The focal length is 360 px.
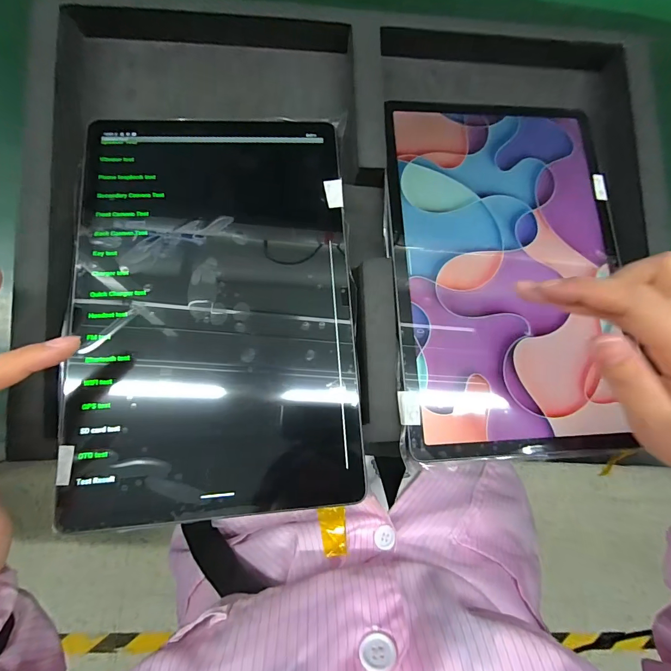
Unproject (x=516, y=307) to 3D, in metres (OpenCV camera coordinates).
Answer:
(0.121, -0.019, 0.244)

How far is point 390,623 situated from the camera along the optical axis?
0.694ft

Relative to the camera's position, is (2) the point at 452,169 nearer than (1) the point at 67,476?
No

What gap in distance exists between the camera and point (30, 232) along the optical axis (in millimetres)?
219

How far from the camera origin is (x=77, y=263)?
22.3 centimetres

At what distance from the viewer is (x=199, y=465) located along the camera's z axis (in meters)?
0.206

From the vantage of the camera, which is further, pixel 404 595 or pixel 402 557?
pixel 402 557

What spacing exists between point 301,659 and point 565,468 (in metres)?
1.178

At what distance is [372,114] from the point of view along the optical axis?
9.74 inches

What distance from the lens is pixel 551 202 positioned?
263mm

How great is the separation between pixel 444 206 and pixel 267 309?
0.143 meters

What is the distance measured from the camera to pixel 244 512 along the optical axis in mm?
202

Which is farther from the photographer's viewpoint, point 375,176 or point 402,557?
point 402,557

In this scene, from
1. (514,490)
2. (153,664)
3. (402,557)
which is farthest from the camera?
(514,490)

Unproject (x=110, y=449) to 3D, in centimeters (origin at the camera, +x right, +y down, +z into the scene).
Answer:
(-12.5, 6.3, 20.2)

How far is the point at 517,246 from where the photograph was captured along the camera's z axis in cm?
25.5

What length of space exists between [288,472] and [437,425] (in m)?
0.093

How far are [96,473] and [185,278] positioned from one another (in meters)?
0.120

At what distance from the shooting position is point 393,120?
0.867ft

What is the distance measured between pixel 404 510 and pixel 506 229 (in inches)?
10.29

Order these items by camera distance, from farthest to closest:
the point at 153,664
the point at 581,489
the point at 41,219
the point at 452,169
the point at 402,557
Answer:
the point at 581,489 > the point at 402,557 > the point at 452,169 > the point at 41,219 > the point at 153,664

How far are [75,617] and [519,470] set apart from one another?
1264 millimetres

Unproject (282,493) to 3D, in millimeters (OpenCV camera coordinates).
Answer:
(-30, 89, 205)
